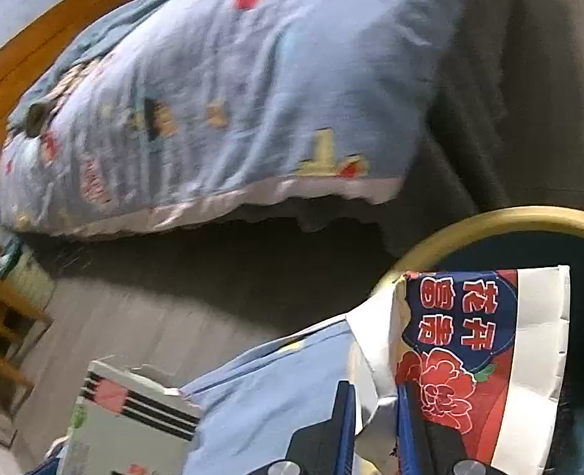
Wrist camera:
(1) the camera and the crumpled paper cup near (x=480, y=368) less than 7.1 cm apart?
Solution: no
(2) Give the depth of the blue quilt near (x=264, y=68) relative to the camera.
Solution: approx. 37.7 cm
(3) From the camera, how far is the box near (x=134, y=434)?
Solution: approx. 18.8 cm
(4) Which is nearer in depth, pixel (x=460, y=304) or pixel (x=520, y=50)?
Solution: pixel (x=460, y=304)
